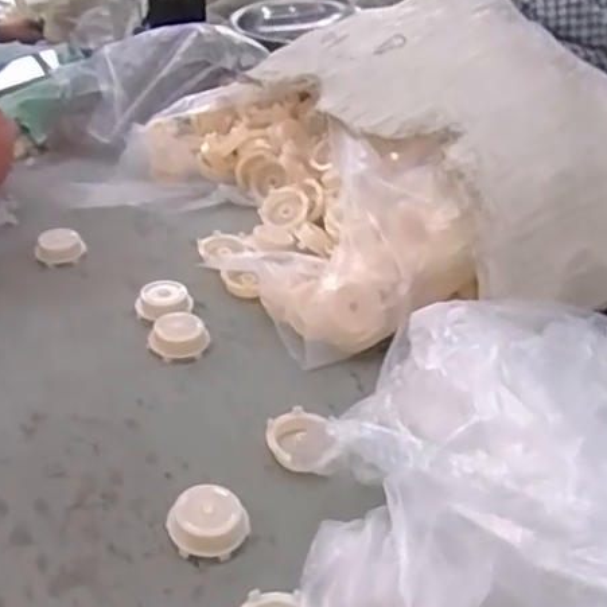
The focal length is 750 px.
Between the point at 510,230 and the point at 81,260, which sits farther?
the point at 81,260

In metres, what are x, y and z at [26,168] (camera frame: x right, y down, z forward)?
(-0.371, -0.180, 0.967)

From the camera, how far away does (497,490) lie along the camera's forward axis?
1.248 ft

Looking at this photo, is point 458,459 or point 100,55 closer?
point 458,459

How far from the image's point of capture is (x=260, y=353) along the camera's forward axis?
2.218 feet

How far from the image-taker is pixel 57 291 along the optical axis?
731 mm

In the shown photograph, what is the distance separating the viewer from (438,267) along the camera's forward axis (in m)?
0.646

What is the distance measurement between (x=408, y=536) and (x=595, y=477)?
0.361 ft

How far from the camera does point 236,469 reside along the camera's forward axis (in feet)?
1.818

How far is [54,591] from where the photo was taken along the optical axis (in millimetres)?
457

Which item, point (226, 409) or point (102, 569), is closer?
point (102, 569)

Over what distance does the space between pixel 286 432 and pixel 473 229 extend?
22.3cm

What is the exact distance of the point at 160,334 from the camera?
26.18 inches

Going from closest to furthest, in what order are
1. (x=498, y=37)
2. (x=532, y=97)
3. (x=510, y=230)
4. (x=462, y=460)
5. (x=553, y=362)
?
(x=462, y=460)
(x=553, y=362)
(x=510, y=230)
(x=532, y=97)
(x=498, y=37)

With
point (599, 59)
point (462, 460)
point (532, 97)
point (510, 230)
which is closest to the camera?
point (462, 460)

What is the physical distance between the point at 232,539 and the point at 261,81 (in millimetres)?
618

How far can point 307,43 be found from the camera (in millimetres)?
981

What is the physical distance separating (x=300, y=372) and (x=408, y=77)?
1.209ft

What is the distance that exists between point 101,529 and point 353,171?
1.365ft

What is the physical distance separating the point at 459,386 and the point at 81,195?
1.917 feet

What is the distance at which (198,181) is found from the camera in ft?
3.026

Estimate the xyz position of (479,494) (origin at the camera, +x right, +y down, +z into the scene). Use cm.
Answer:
(8.4, 9.4, 38.4)

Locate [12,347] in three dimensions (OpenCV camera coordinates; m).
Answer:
(-0.265, 0.041, 0.651)
